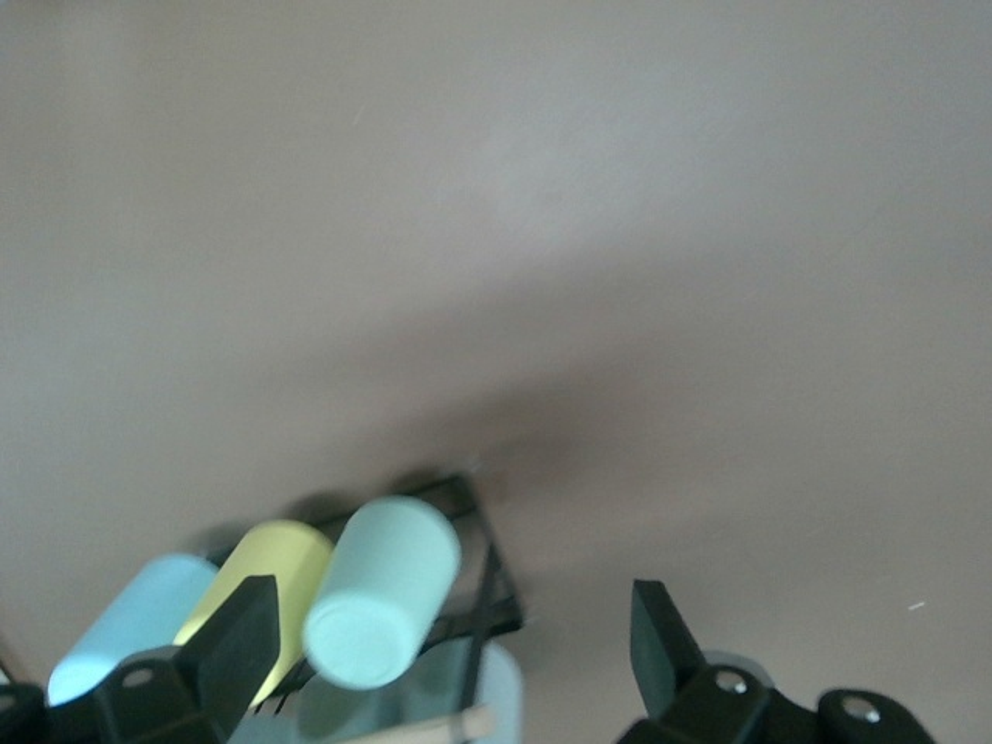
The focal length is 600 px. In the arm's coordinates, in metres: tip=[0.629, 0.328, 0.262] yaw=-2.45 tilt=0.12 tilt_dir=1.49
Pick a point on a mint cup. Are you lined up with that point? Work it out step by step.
Mint cup: at (380, 595)
Spot straight below the gripper: (512, 383)
Offset right in the image ≈ -0.055 m
Offset up in the image ≈ -0.069 m
Image right, in the arm's axes = (cos(yaw), sin(yaw)) = (cos(-2.45), sin(-2.45)) = (-0.770, -0.638)
Image up, in the arm's axes = (-sin(yaw), cos(yaw)) = (0.638, -0.770)
Move = offset right * image right + offset up * image up = -0.055 * (-0.770, -0.638) + (-0.069) * (0.638, -0.770) = (-0.002, 0.088) m
Goal = tip + move = (0.629, 0.328) + (-0.002, 0.088) = (0.627, 0.416) m
Distance to move = sqrt((-0.002)^2 + 0.088^2) = 0.088 m
Lined up (within 0.02 m)? 0.088 >= 0.02, so no
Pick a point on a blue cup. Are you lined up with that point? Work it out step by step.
Blue cup: at (132, 622)
Spot straight below the gripper: (512, 383)
Offset right in the image ≈ -0.206 m
Offset up in the image ≈ -0.110 m
Image right, in the arm's axes = (cos(yaw), sin(yaw)) = (cos(-2.45), sin(-2.45)) = (-0.770, -0.638)
Image up, in the arm's axes = (-sin(yaw), cos(yaw)) = (0.638, -0.770)
Move = offset right * image right + offset up * image up = -0.206 * (-0.770, -0.638) + (-0.110) * (0.638, -0.770) = (0.088, 0.216) m
Goal = tip + move = (0.629, 0.328) + (0.088, 0.216) = (0.717, 0.544) m
Distance to move = sqrt(0.088^2 + 0.216^2) = 0.233 m
Lined up (within 0.02 m)? 0.233 >= 0.02, so no
